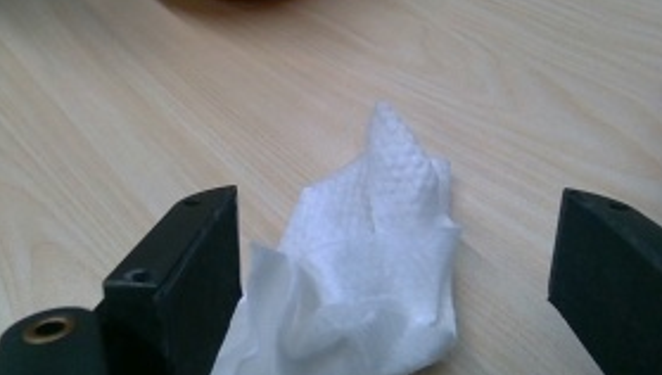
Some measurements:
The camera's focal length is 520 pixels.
Q1. Depth order question: does the surface at 131,371 come after the surface at 551,34 going away from the camera? Reply YES or NO.
A1. NO

Q2. Can you tell how far the surface at 250,53 is from the camera, in mm?
A2. Around 243 millimetres

Q3. What's the depth to the surface at 399,105, in mm?
A3. Around 207 millimetres

Q4. Distance from camera to the surface at 644,43: does it exceed 500 millimetres? Reply YES or NO.
A4. NO

Q5. How far does the camera sit from the surface at 518,157, in mm?
A5. Around 182 millimetres

